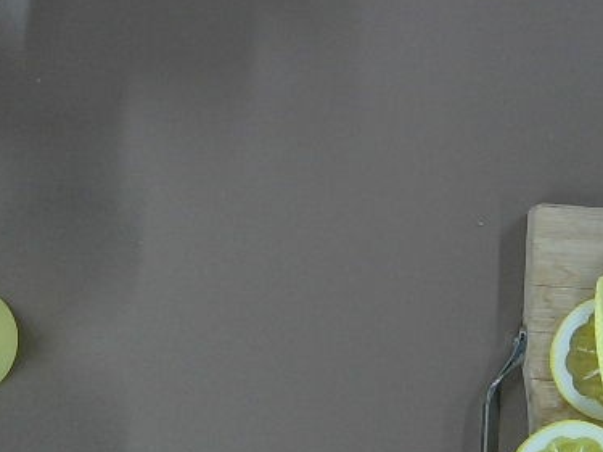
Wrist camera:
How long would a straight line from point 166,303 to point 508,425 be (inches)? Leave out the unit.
7
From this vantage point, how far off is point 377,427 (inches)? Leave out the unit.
14
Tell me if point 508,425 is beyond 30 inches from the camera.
no
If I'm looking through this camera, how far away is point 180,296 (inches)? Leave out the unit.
15
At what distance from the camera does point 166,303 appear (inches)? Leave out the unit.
15
